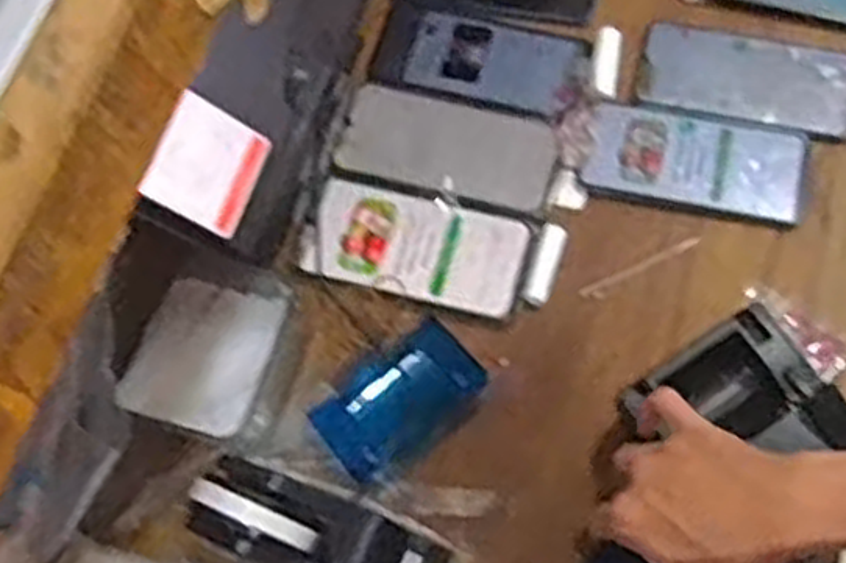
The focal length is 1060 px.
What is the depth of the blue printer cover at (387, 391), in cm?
72.7
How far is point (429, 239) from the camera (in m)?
0.762
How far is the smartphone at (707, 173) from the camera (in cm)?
78.5
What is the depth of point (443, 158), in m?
0.787
